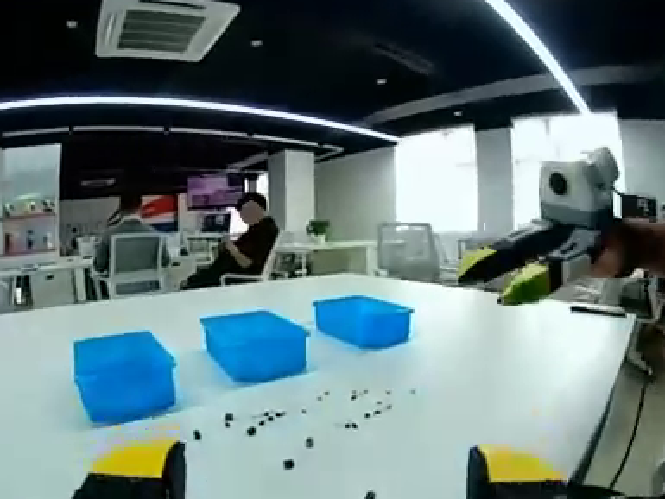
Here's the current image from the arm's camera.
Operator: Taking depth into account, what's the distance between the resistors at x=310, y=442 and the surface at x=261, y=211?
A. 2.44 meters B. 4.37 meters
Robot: A. 2.44 meters
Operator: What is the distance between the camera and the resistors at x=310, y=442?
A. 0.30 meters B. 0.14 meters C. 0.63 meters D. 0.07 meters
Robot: A. 0.30 meters
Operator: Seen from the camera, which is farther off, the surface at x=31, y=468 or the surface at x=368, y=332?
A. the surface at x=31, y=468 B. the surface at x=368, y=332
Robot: B. the surface at x=368, y=332
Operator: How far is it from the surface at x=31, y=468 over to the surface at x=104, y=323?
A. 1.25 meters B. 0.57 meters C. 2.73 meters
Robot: B. 0.57 meters
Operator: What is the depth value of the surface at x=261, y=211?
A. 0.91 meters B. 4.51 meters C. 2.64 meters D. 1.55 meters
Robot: C. 2.64 meters
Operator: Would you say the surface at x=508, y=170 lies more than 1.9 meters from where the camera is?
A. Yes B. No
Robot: A. Yes
